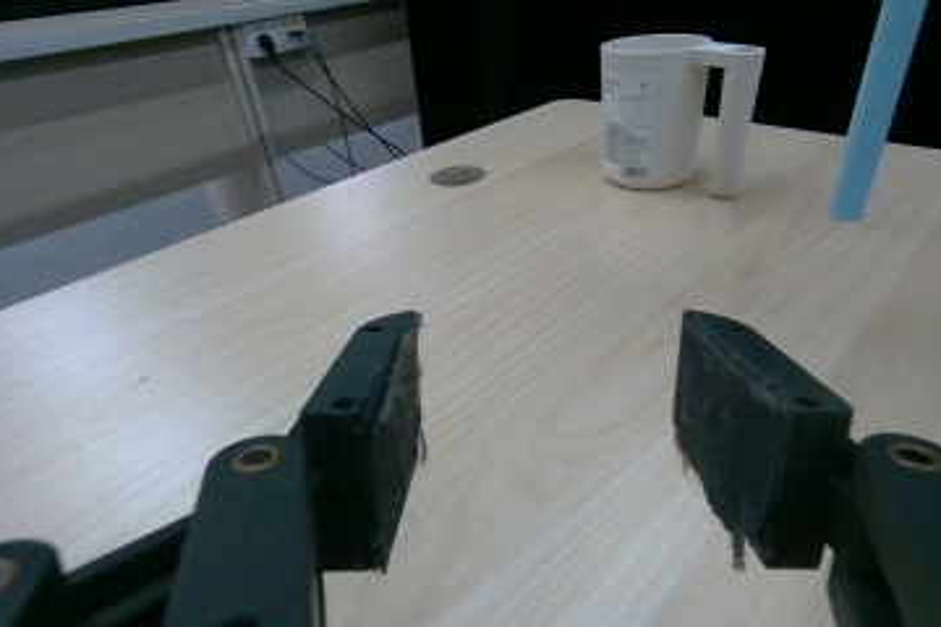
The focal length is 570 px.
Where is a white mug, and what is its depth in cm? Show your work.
Location: (657, 66)
Edge pixels: (605, 105), (748, 118)
Size in the image = √((748 - 605)² + (118 - 105)²) = 144 px
True size ≈ 9.6 cm
Depth = focal length × true size / size in the image = 570 × 9.6 / 144 = 38.0 cm
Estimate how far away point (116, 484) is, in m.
0.220
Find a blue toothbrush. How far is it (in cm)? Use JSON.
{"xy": [856, 194], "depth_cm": 20.9}
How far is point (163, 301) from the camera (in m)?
0.336
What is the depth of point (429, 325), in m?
0.297
